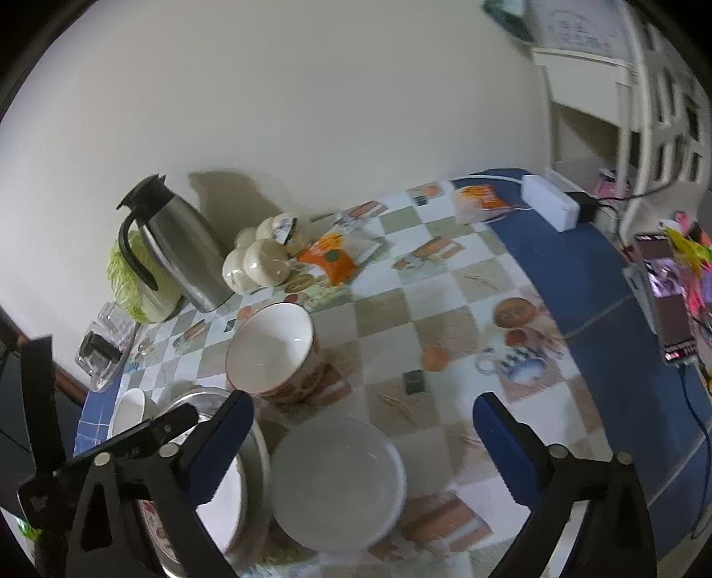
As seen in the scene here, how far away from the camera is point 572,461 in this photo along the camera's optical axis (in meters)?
0.055

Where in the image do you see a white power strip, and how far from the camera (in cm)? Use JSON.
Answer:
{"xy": [550, 202], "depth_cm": 31.9}

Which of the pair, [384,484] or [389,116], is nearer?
[384,484]

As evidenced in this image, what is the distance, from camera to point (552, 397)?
0.674 ft

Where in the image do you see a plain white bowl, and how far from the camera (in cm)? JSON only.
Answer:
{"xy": [338, 483], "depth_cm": 21.3}

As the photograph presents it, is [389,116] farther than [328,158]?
No

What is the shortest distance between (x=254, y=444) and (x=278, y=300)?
0.799 ft

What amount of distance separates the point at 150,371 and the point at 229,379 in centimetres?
33.1

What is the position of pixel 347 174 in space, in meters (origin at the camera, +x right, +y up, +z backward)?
(-0.024, 0.261, -0.467)

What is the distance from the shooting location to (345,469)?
218 millimetres

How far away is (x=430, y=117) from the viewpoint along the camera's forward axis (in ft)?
1.283

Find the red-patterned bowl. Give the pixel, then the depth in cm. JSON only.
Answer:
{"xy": [274, 351], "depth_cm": 33.9}

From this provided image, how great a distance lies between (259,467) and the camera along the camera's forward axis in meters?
0.201

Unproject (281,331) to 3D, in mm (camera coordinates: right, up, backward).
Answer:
(-99, -23, -331)

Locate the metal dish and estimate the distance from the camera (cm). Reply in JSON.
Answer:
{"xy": [256, 445], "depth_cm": 21.4}

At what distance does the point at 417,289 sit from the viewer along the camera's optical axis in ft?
1.114

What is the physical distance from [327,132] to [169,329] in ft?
1.676

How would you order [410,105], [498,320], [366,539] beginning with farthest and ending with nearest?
[410,105]
[498,320]
[366,539]

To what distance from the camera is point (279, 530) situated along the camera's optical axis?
0.203 meters

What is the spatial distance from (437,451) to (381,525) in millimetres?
89

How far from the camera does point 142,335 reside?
52.6cm
